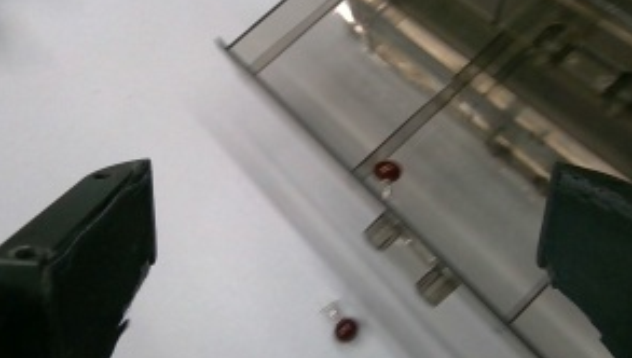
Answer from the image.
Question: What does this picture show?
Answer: Two dark gripper fingers frame a white surface with a see-through gray divided container and a small dark red round item with a clear part.

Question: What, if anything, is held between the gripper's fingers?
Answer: nothing

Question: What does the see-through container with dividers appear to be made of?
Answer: It appears to be made of clear, gray-tinted plastic.

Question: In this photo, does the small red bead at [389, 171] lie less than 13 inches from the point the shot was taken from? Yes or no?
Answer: yes

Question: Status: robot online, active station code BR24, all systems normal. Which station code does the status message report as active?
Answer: The active station code is BR24.

